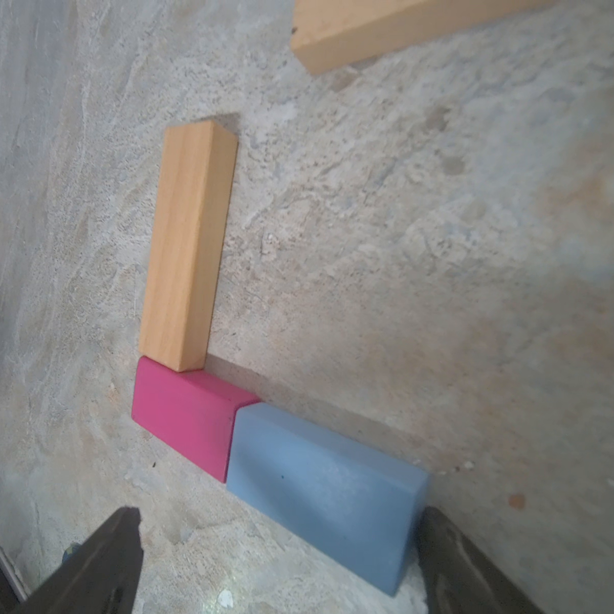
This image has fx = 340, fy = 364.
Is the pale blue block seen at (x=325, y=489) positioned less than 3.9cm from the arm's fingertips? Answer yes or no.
yes

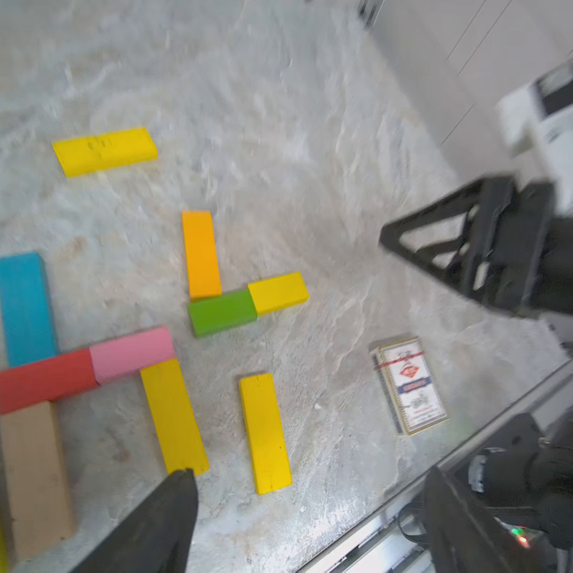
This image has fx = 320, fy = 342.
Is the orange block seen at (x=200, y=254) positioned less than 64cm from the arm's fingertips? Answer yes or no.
yes

